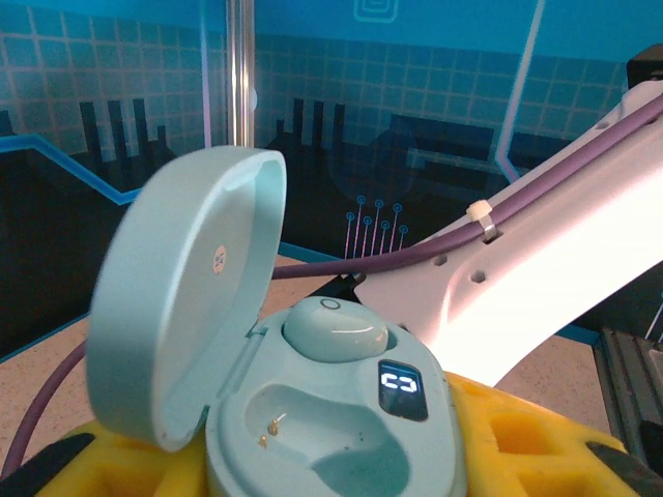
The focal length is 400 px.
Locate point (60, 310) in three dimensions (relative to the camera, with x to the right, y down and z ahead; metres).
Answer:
(-0.397, 0.091, 0.585)

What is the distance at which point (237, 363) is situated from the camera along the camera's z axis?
0.236ft

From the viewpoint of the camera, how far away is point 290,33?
2.369 ft

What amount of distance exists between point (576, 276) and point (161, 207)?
6.19 inches

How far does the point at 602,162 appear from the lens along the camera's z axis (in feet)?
0.531

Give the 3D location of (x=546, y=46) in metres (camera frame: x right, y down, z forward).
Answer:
(0.308, -0.289, 0.572)

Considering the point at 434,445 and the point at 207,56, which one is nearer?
the point at 434,445

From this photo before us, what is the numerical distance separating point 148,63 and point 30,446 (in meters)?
0.527

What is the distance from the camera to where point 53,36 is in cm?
48.7

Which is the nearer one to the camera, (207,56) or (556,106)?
(556,106)

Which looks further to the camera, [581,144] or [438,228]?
[438,228]

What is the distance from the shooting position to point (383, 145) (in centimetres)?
72.4

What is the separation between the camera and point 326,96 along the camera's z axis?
0.736m

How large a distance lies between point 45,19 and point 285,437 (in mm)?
611

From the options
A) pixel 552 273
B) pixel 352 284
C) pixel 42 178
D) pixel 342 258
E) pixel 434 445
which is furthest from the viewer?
pixel 342 258

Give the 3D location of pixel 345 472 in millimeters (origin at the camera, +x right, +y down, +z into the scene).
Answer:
(2, 33, 59)

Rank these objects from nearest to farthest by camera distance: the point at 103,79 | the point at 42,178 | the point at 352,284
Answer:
the point at 352,284 → the point at 42,178 → the point at 103,79

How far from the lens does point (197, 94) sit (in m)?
0.717

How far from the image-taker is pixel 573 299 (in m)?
0.158

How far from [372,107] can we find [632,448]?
604mm

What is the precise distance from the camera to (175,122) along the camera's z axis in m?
0.688

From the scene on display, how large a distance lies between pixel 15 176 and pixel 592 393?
2.575ft

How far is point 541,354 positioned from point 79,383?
2.048 feet
